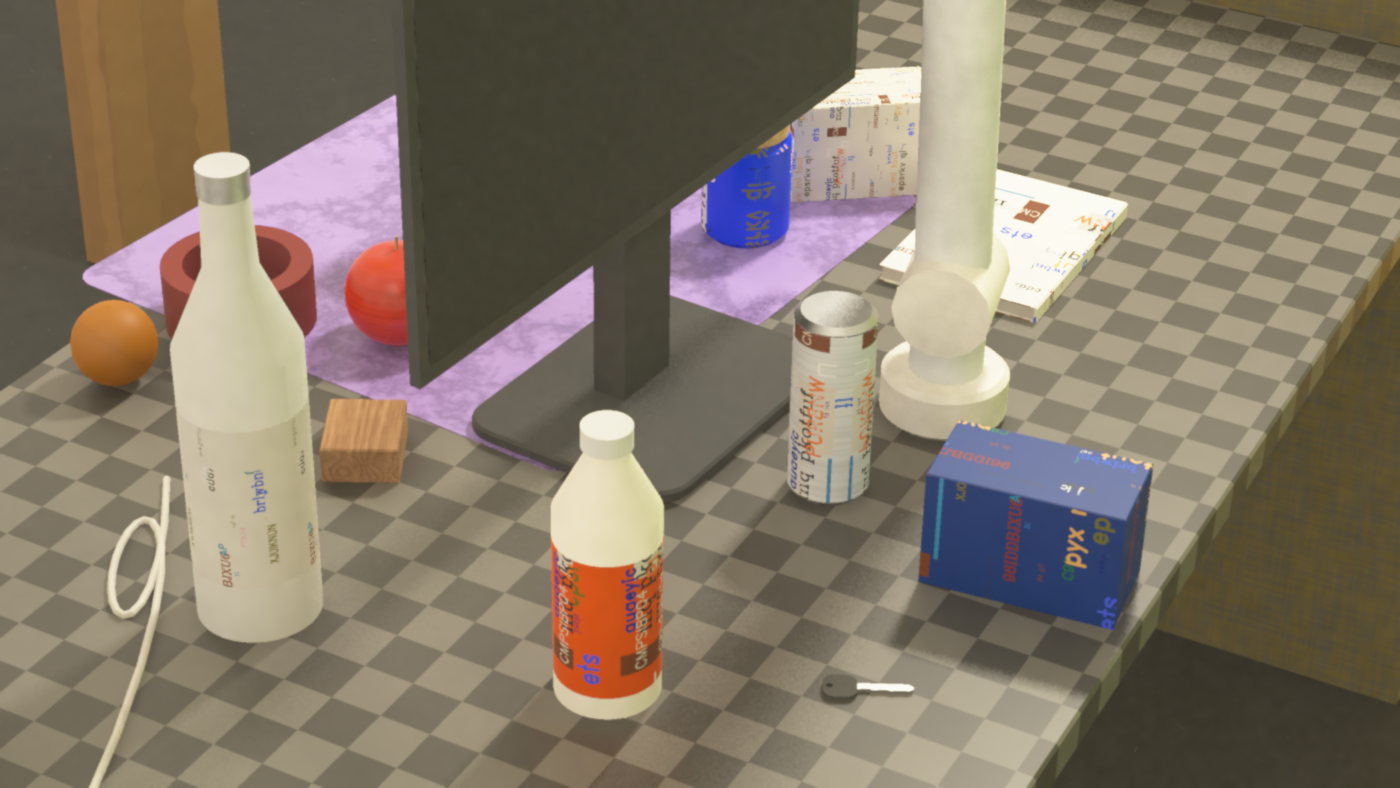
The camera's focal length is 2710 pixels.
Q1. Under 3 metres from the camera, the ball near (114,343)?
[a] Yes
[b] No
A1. a

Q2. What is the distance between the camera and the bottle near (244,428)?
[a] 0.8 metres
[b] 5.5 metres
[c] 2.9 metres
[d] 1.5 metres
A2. d

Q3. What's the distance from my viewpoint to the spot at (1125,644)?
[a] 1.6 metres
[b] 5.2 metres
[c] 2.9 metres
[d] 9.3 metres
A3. a

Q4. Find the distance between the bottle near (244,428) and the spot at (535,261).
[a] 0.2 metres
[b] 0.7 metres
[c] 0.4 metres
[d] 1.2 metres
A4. a

